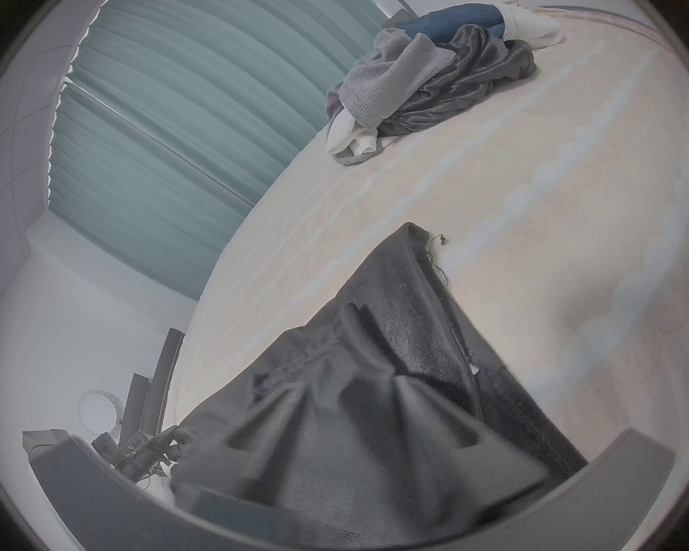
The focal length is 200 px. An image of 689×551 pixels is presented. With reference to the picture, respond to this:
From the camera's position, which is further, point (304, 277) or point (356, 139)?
point (356, 139)

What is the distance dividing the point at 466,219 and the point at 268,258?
0.328m

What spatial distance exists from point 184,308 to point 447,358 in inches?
112.70

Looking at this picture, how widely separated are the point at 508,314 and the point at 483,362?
23 millimetres

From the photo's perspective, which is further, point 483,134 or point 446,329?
point 483,134

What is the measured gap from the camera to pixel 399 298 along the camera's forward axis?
10.2 cm

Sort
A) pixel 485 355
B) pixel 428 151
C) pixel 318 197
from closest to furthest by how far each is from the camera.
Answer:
1. pixel 485 355
2. pixel 428 151
3. pixel 318 197

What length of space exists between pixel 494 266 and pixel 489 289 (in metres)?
0.012

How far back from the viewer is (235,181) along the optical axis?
1398mm

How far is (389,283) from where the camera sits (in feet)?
0.357

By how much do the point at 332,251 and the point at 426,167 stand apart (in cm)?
11.9

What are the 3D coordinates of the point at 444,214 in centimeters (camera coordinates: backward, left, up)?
(-12.3, -6.7, 4.1)

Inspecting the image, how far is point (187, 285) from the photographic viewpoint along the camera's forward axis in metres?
2.062

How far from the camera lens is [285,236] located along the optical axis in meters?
0.340

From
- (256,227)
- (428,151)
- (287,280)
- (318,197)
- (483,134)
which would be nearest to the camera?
(483,134)

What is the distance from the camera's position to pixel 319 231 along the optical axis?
24.6cm

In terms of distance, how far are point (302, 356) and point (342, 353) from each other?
0.053 m

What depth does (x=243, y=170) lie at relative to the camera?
53.43 inches

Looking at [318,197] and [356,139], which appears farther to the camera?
[318,197]

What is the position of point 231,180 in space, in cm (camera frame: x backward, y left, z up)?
(-139.0, 90.5, 75.8)

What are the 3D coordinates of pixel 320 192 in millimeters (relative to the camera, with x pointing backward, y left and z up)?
(-331, 42, 143)

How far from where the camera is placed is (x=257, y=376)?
159 mm

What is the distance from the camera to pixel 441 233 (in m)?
0.118
